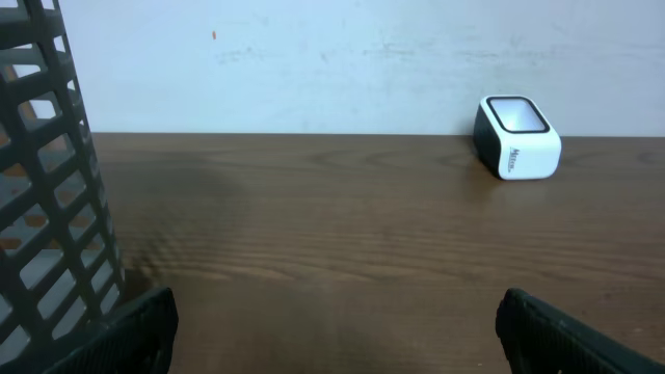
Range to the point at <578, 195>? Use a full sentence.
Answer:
The estimated depth of the point at <578, 195> from the camera is 0.446 metres.
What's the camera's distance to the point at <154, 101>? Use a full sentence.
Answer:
The point at <154, 101> is at a depth of 0.572 metres.
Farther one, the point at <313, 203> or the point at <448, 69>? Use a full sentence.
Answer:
Comparing how far the point at <313, 203> and the point at <448, 69> are from the camera, the farther is the point at <448, 69>.
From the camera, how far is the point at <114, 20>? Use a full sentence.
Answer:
The point at <114, 20> has a depth from the camera of 0.507 metres.
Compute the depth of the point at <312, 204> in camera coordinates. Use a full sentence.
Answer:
The point at <312, 204> is at a depth of 0.418 metres.
